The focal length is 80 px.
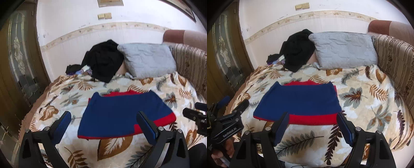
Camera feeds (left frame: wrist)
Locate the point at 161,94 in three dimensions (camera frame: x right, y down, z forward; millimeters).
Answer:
(358, 33, 398)

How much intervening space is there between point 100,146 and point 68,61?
109.8 cm

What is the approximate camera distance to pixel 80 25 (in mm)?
740

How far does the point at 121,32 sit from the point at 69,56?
76.9 centimetres

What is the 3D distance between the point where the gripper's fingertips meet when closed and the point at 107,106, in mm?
238

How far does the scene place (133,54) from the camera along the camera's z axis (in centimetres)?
57.9

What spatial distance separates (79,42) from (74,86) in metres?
0.640

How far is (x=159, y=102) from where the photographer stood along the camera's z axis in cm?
31.6

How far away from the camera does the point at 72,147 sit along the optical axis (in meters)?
0.217

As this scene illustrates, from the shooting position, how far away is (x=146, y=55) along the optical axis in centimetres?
56.8

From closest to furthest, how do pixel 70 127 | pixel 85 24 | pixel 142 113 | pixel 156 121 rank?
pixel 142 113 < pixel 156 121 < pixel 70 127 < pixel 85 24

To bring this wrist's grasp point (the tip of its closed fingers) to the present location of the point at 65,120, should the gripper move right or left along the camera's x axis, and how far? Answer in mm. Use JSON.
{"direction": "left", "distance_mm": 50}

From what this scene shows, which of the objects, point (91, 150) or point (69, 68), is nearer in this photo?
point (91, 150)

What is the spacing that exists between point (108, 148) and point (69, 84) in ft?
1.994

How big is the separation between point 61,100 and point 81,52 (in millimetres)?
711

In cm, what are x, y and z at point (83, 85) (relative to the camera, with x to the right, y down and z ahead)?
(-15.8, -2.8, 61.0)

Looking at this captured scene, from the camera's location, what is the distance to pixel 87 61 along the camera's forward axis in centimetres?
84.3

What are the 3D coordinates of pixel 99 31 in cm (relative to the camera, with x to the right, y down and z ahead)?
(-4.3, -70.4, 78.9)

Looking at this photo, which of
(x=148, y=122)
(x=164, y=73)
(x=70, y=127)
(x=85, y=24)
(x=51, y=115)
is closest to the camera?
(x=148, y=122)

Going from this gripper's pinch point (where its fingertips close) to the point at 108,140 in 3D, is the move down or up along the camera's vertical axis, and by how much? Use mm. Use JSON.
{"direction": "down", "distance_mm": 148}

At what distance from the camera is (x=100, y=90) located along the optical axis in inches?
21.10

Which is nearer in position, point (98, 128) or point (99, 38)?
point (98, 128)

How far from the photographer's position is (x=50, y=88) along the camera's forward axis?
0.615m

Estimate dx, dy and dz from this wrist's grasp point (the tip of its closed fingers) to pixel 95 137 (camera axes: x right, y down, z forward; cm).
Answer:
(-2.7, 13.4, 11.0)

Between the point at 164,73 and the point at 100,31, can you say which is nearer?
the point at 164,73

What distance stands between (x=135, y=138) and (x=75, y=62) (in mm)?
1077

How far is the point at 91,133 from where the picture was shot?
0.251 metres
